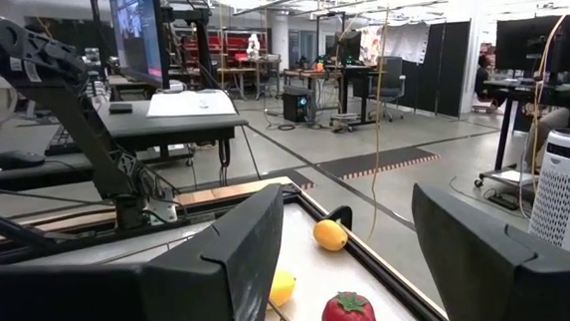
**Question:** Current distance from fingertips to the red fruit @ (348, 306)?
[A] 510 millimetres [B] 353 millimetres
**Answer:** [B]

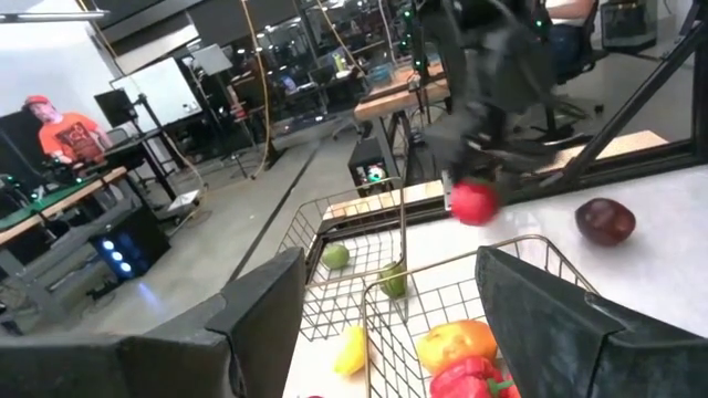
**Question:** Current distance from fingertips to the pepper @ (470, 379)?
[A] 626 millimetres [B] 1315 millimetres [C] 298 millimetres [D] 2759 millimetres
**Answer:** [C]

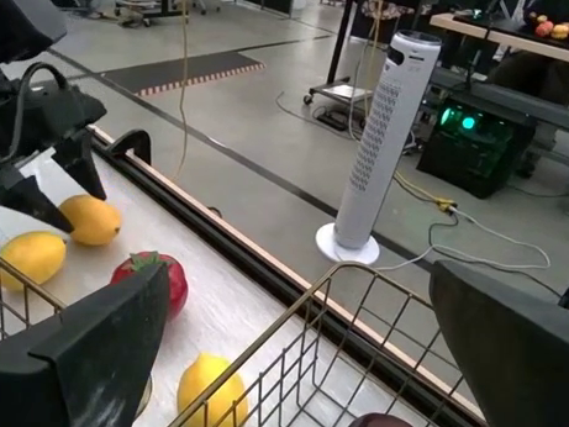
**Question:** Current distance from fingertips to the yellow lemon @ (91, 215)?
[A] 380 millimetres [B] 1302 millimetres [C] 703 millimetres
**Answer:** [A]

